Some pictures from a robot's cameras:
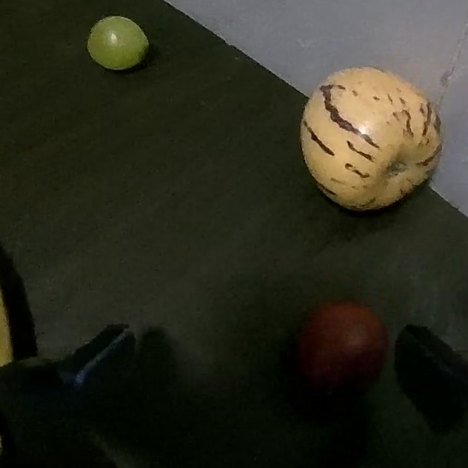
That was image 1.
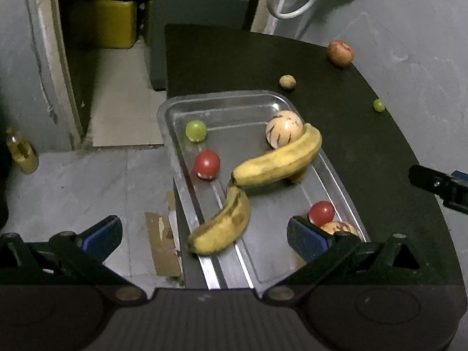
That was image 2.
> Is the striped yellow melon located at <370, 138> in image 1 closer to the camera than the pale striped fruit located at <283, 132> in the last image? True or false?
True.
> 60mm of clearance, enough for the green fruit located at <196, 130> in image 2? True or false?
True.
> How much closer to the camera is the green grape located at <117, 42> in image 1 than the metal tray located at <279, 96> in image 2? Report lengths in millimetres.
152mm.
